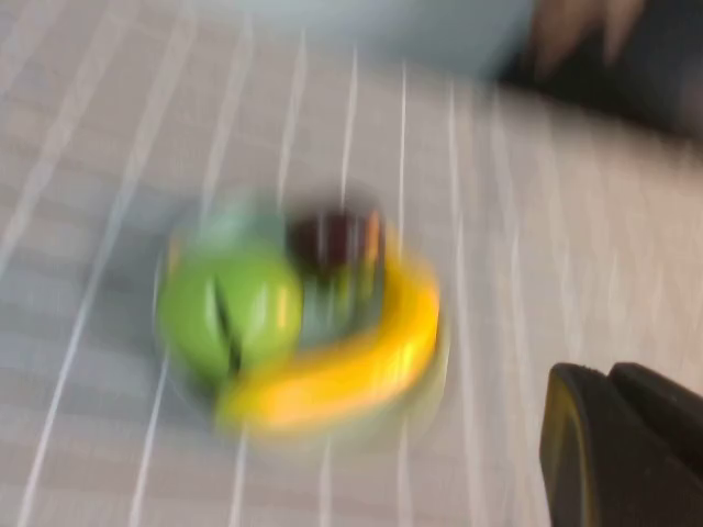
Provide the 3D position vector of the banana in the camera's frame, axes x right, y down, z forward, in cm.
(-0.5, 5.4, 34.5)
